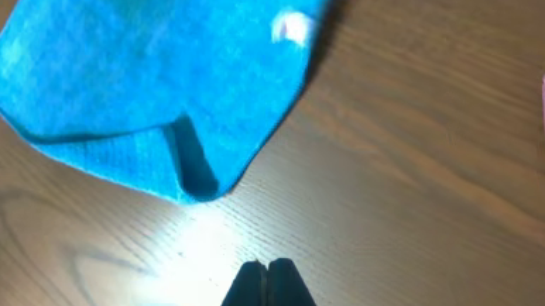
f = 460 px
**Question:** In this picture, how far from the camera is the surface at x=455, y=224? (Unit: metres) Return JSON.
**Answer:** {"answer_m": 0.339}

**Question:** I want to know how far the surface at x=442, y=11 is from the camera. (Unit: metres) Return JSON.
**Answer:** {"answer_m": 0.336}

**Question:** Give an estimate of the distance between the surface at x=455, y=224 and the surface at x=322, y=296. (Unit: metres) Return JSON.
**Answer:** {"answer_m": 0.117}

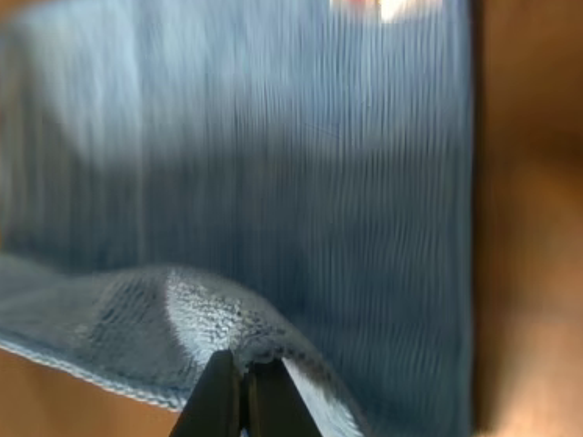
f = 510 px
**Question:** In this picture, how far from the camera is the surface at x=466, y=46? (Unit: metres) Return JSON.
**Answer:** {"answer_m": 0.141}

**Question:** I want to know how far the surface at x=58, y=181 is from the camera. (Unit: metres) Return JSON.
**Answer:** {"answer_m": 0.279}

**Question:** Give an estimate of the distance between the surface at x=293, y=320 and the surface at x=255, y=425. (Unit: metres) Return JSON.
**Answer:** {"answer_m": 0.113}

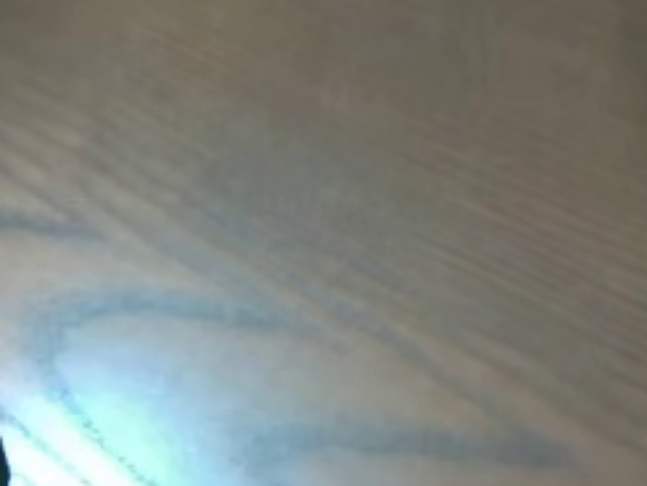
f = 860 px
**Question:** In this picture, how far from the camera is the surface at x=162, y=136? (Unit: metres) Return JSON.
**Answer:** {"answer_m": 0.345}

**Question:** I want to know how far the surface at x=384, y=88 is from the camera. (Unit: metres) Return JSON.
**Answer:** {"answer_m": 0.330}

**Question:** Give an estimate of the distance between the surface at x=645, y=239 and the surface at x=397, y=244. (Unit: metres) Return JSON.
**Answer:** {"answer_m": 0.091}

